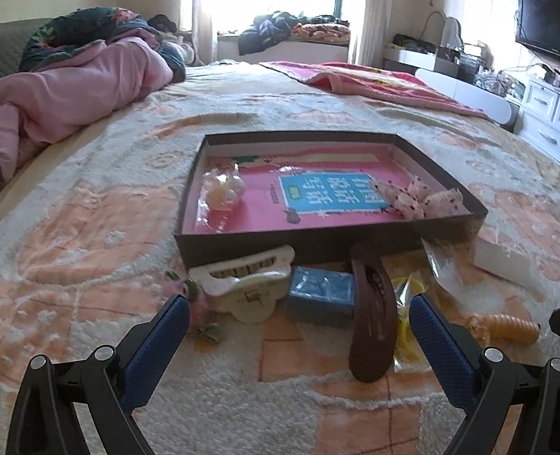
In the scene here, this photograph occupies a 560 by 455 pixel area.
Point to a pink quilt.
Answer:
(56,96)

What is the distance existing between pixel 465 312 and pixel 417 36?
340.7 centimetres

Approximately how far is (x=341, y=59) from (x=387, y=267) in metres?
2.956

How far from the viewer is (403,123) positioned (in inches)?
23.20

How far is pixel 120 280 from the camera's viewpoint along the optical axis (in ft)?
0.639

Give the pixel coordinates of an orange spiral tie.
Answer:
[505, 325]

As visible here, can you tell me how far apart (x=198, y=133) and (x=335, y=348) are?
0.440 m

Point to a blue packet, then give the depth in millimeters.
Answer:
(321,293), 164 millimeters

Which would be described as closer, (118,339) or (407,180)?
(118,339)

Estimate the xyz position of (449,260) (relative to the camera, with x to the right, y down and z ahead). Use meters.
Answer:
(0.146, 0.029, 0.200)

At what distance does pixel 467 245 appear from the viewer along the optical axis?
23.8cm

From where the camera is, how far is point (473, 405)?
0.048 meters

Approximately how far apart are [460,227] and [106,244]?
13.99 inches

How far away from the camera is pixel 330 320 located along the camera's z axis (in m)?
0.166

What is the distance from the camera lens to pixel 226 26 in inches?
91.23

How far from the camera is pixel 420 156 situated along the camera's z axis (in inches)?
13.50

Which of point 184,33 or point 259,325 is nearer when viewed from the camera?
point 259,325

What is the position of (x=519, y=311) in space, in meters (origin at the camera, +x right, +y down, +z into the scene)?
(0.206, 0.075, 0.158)

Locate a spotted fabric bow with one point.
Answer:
[418,198]

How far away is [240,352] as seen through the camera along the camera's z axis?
0.153 metres

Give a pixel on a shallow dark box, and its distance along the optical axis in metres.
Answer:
[328, 237], 0.204 metres

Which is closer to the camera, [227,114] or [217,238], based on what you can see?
[217,238]

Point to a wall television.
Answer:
[558, 29]
